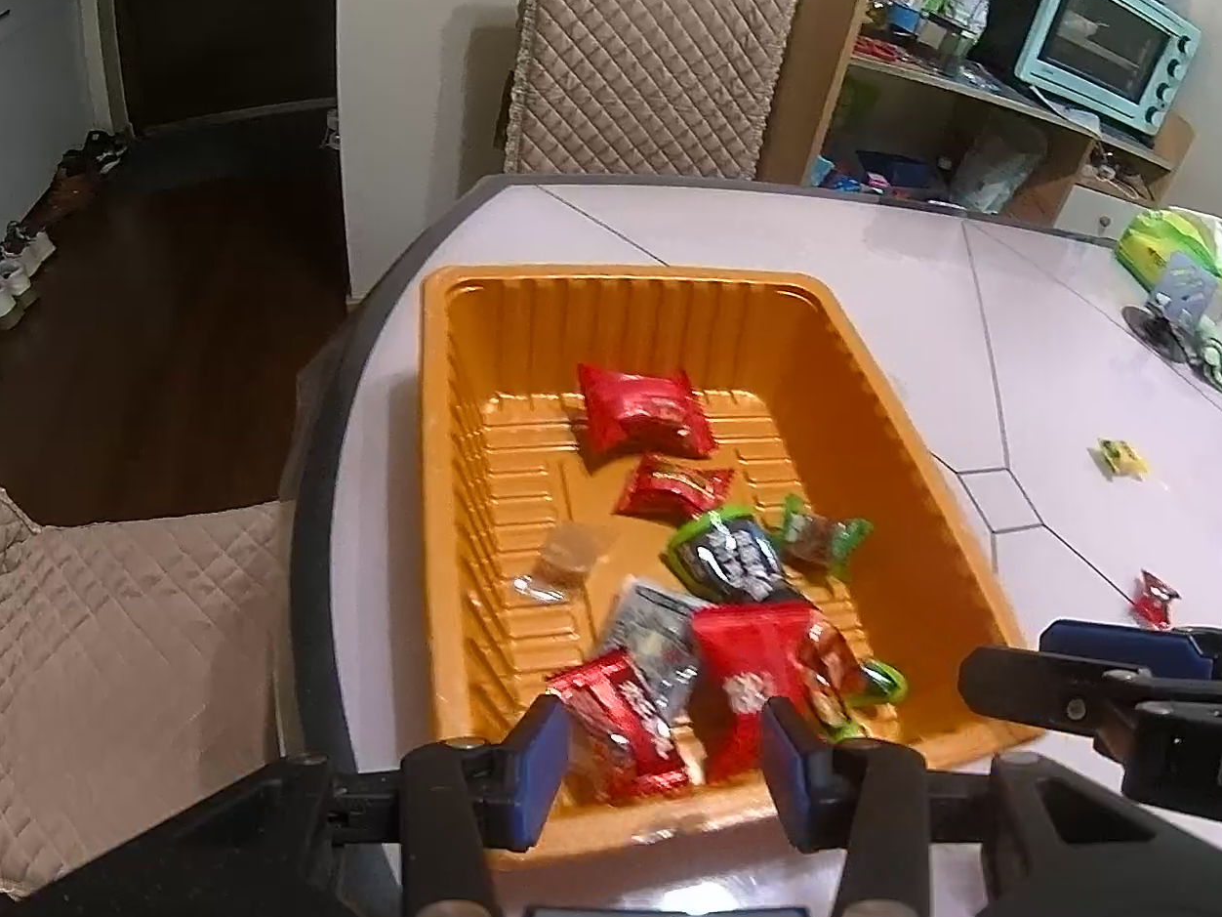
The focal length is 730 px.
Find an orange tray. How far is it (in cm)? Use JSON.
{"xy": [802, 411], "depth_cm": 38.3}
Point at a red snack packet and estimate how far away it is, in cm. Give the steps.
Location: (645, 411)
Edge pixels: (586, 409), (703, 411)
Apparent span = √((703 - 586)² + (411 - 409)²) = 117 px
Real span ≈ 6.0 cm
Depth = focal length × real span / apparent span = 730 × 6.0 / 117 = 37.4 cm
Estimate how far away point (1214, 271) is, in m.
0.621
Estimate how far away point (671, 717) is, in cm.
26.8
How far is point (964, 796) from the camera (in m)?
0.091
